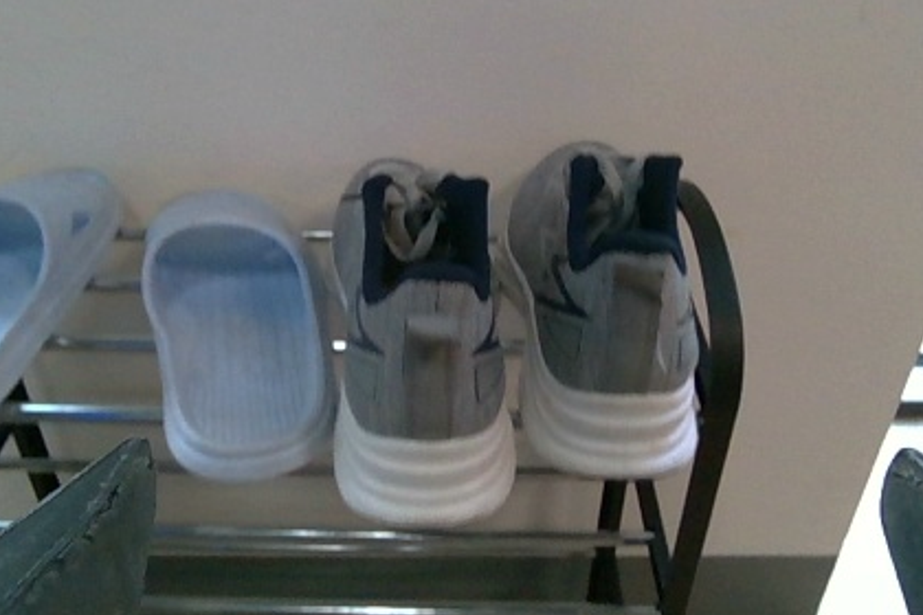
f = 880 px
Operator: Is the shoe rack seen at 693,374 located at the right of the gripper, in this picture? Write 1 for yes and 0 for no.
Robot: 1
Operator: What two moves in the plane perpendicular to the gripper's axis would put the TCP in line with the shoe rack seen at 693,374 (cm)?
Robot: 10 centimetres right; 17 centimetres down.
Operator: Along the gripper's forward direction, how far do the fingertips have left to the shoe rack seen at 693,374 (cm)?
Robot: 24 centimetres.
